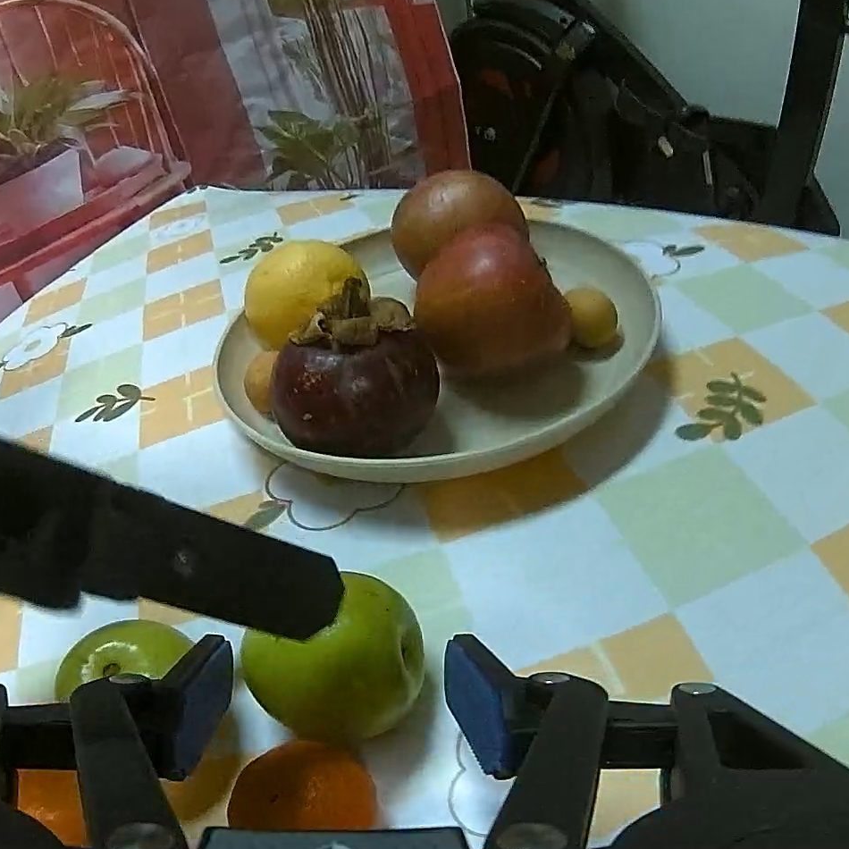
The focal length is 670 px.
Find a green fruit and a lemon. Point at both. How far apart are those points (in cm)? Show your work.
Green fruit: pixel (346, 684), depth ~ 13.6 cm
Lemon: pixel (306, 273), depth ~ 26.9 cm
Offset across the image ~ 13.1 cm
Depth offset = 26.9 - 13.6 = 13.3 cm
Distance = sqrt(offset across the image**2 + depth offset**2) = sqrt(13.1**2 + 13.3**2) = 18.7 cm
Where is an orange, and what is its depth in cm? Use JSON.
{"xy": [301, 785], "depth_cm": 14.6}
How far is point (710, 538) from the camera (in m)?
0.188
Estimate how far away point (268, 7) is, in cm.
79.3
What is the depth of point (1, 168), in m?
0.745
